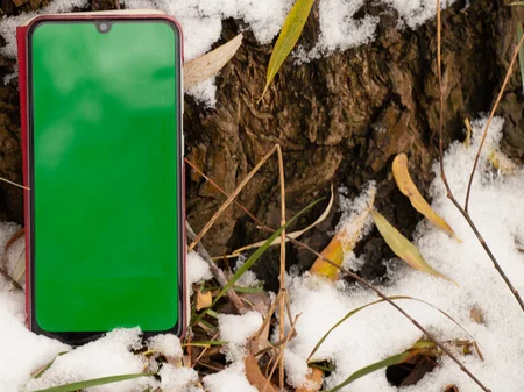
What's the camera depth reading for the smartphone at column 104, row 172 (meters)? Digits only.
0.500
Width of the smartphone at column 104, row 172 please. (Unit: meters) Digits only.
0.076
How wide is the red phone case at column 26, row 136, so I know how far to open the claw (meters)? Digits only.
0.077
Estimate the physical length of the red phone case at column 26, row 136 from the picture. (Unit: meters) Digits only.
0.163
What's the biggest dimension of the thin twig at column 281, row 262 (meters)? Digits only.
0.117
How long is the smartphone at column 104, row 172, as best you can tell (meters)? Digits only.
0.153
